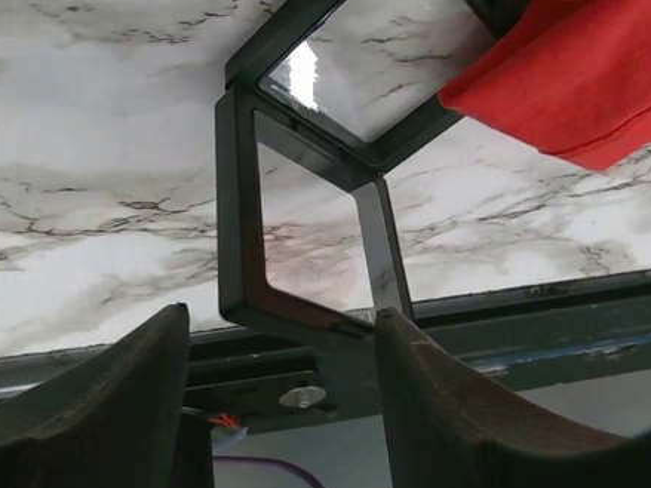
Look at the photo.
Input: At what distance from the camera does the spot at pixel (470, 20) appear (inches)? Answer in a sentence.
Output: Seen from the camera, the spot at pixel (470, 20) lies at a depth of 7 inches.
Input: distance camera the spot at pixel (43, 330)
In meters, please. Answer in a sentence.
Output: Along the camera's viewing axis, the spot at pixel (43, 330) is 0.27 meters out.
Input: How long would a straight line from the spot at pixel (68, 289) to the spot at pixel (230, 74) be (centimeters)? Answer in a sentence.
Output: Measured point to point, the spot at pixel (68, 289) and the spot at pixel (230, 74) are 13 centimeters apart.
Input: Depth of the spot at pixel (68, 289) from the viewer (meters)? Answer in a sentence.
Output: Measured from the camera, the spot at pixel (68, 289) is 0.25 meters away.
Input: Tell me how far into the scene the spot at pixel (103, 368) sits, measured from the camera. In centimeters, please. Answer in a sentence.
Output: From the lens, the spot at pixel (103, 368) is about 10 centimeters away.
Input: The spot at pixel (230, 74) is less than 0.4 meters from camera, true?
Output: Yes.
